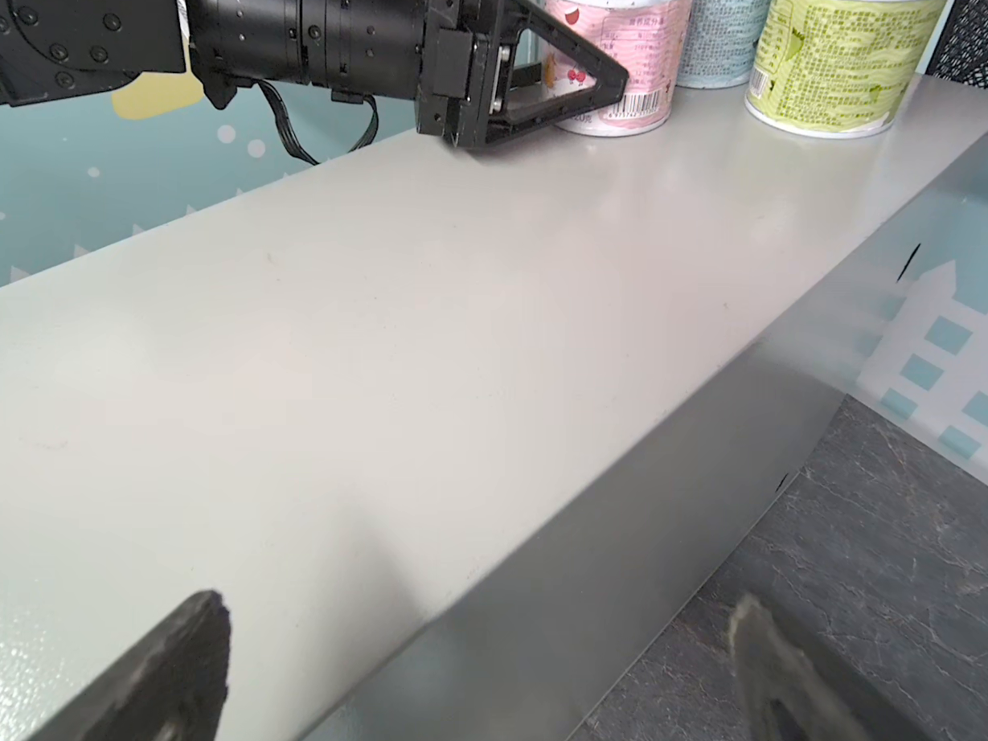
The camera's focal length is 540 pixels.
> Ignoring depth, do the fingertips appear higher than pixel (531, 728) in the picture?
Yes.
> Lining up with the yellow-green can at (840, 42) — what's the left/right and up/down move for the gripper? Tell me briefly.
Roughly 17.1cm right and 8.2cm up.
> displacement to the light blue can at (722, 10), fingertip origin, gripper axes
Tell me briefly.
Approximately 13.8cm right, 9.6cm up and 27.5cm forward.
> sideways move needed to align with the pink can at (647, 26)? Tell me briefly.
Probably 8.2cm right.
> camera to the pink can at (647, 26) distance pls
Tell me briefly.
It's roughly 25.1cm from the lens.
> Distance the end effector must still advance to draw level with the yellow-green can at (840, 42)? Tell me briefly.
About 21.4cm.
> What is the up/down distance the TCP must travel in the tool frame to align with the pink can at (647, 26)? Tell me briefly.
Nudge it 8.8cm up.
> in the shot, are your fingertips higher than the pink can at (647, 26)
No.
